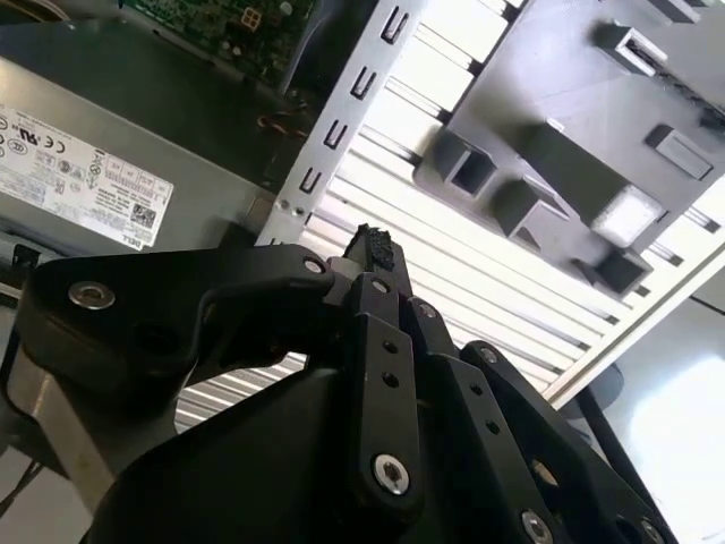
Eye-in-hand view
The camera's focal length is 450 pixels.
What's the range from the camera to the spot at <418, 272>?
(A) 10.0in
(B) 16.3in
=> (B)
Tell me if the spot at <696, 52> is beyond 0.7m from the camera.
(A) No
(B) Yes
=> (A)
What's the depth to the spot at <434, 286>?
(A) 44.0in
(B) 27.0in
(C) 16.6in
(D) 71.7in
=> (C)
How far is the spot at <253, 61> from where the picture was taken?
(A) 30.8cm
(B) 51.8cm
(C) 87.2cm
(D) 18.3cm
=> (A)
